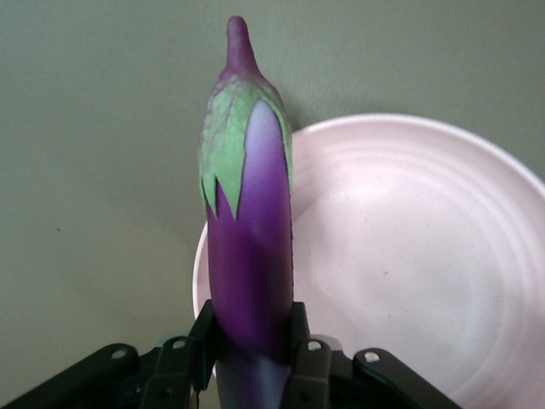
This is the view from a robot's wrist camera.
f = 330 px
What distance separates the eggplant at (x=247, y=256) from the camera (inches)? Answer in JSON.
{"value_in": 5.1}
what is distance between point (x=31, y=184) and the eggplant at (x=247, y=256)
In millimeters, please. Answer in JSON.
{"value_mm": 222}
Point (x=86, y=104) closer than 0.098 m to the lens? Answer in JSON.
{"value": false}
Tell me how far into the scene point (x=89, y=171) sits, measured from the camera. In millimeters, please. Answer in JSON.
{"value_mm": 239}
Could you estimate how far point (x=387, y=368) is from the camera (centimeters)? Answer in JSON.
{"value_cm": 10.4}
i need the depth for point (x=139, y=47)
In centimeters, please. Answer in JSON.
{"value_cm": 22.1}
